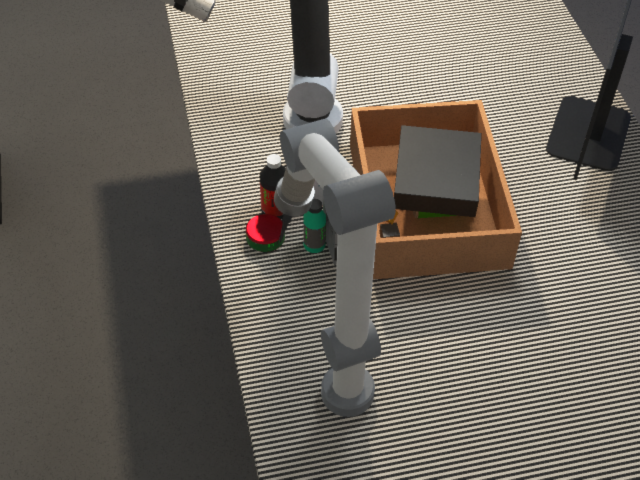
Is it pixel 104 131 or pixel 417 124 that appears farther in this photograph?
pixel 104 131

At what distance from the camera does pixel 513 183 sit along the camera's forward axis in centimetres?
221.9

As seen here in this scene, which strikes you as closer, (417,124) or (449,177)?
(449,177)

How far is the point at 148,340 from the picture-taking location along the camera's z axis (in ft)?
9.217

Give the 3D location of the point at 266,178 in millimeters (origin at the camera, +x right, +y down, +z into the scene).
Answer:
(-113, -130, 2053)

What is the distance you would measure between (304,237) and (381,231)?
16.6 centimetres

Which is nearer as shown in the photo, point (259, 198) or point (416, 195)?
point (416, 195)

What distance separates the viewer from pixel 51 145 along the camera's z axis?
3.316 m

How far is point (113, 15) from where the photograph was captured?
148.73 inches

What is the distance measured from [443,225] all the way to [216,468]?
0.935 meters

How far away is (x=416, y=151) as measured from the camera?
2.087 m

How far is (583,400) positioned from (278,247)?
69.8cm

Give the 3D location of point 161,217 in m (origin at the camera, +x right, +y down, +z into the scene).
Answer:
(-0.509, -0.072, 3.112)

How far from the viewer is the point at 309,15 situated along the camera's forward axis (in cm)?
205.4

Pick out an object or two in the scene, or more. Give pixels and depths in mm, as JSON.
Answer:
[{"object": "bottle", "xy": [314, 228], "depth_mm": 2019}, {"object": "can", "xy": [264, 233], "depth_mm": 2069}]

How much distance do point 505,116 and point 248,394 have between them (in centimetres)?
97.9

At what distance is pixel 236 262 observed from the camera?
6.767 ft

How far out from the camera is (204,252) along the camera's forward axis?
9.913ft
